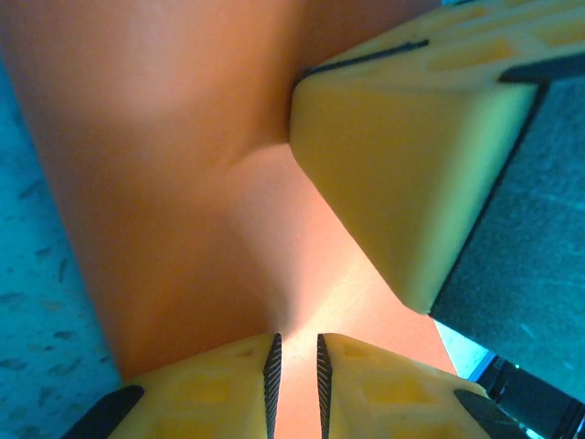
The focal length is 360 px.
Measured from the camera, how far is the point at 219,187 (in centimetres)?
6.3

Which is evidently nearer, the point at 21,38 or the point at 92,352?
the point at 21,38

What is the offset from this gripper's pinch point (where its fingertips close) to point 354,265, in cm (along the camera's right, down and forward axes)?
(1.7, -2.1, 1.2)

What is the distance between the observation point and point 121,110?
0.158 feet

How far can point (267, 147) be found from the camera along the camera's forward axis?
0.219 feet

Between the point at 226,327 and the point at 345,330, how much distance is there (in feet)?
0.166

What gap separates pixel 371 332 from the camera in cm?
13.1

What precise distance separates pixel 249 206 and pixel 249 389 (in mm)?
33

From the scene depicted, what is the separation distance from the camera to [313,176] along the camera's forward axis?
0.065m

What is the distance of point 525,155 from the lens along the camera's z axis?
0.035 metres

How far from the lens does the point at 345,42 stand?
0.225ft

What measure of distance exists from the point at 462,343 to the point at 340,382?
0.214 m

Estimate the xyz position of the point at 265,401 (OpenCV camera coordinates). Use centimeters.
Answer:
(-0.6, 3.7, 7.3)

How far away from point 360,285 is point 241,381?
57 mm

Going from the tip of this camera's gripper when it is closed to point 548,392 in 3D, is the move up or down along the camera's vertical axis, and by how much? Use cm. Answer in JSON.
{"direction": "down", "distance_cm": 13.6}

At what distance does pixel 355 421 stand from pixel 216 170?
0.046 m

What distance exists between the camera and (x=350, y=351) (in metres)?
0.077

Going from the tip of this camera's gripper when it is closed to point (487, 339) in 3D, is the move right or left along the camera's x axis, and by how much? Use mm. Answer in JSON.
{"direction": "right", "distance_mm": 27}

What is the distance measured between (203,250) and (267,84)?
0.105 feet

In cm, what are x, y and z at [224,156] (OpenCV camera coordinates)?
(-1.2, -1.1, 6.1)

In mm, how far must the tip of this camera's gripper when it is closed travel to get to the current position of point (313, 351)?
17

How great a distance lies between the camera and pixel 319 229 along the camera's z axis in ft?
0.284

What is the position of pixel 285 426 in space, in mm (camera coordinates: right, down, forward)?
(-2, 68, 115)

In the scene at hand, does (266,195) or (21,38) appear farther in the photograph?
(266,195)

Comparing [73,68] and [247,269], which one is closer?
[73,68]
